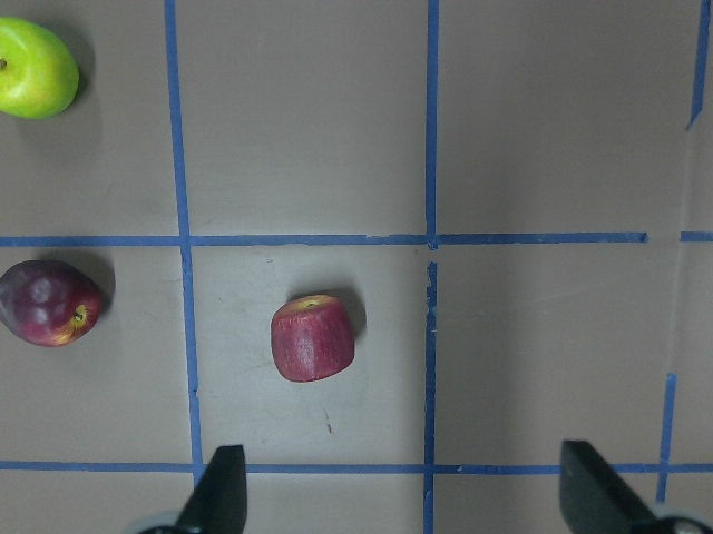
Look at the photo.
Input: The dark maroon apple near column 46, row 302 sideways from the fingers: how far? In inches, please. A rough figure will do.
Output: Left by 11 inches.
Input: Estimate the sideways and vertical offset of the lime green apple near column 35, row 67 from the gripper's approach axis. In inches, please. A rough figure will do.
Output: Left by 11 inches and up by 8 inches.
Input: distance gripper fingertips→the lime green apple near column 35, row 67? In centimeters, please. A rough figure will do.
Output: 44 centimeters.
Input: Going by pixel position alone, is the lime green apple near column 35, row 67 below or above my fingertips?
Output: Above.
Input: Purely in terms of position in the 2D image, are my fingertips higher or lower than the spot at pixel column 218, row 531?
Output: Higher.
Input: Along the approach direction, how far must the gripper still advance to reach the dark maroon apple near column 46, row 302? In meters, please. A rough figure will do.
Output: 0.29 meters.
